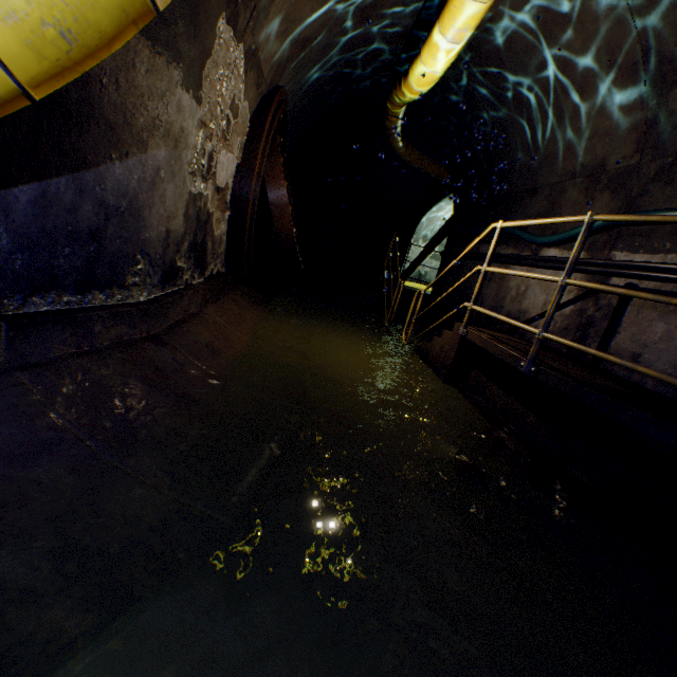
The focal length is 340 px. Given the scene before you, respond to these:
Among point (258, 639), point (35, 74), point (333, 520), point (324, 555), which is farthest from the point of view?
point (333, 520)

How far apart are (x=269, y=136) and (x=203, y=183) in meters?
1.71

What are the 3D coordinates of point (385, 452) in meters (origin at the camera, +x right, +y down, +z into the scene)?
(0.39, 0.94, 2.81)

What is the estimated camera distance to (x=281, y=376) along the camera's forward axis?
3398 millimetres

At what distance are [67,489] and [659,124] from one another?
573cm

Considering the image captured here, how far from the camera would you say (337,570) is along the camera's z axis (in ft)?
5.44

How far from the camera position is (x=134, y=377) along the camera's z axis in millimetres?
2199

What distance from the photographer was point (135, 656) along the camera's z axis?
1.15 m

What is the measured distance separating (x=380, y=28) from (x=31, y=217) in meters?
5.62

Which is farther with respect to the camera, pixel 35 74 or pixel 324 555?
pixel 324 555

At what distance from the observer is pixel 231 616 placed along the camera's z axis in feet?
4.41

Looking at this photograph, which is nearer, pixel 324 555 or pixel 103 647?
pixel 103 647

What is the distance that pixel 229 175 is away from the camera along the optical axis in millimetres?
4078

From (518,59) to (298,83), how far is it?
325 centimetres

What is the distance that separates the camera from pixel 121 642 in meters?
1.18

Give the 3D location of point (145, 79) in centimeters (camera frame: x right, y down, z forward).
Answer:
(-117, -157, 205)

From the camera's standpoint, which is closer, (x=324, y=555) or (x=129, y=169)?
(x=324, y=555)

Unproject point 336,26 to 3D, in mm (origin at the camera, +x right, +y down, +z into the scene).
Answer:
(-22, -4289, 4660)

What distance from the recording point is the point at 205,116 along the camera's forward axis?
293 centimetres

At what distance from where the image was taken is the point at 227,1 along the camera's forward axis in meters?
2.64

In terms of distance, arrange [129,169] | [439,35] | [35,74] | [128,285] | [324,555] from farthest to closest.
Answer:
[439,35] → [128,285] → [129,169] → [324,555] → [35,74]

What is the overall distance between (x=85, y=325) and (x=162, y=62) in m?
1.71

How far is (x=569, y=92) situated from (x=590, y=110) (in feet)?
1.37
